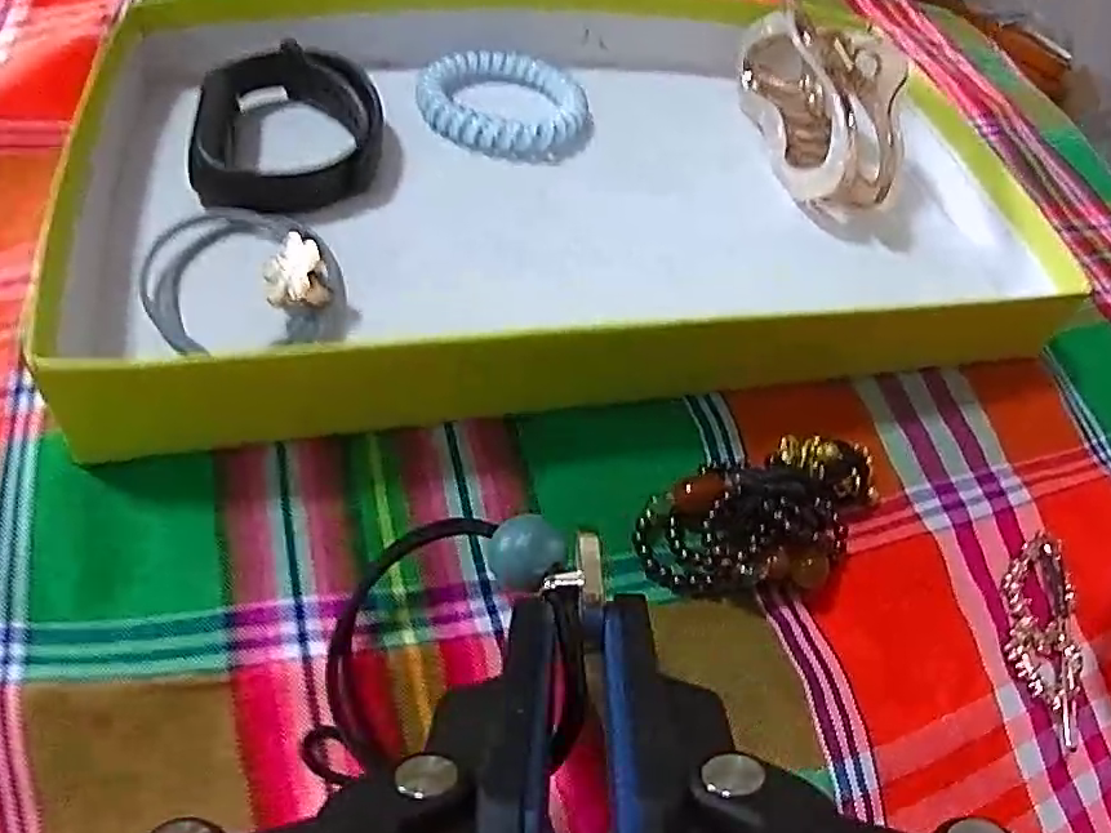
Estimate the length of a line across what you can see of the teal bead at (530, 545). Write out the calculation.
Real span ≈ 1.3 cm
Endpoints: (494, 576), (554, 526)
Span in the image = sqrt((554 - 494)^2 + (576 - 526)^2) = 78 px
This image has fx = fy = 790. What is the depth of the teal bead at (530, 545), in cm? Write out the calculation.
Depth = focal length * real span / span in the image = 790 * 1.3 / 78 = 13.2 cm
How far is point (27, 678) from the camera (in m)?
0.118
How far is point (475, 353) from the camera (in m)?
0.149
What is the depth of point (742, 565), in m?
0.155
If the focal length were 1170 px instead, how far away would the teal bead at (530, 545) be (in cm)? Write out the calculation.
Depth = focal length * real span / span in the image = 1170 * 1.3 / 78 = 19.5 cm
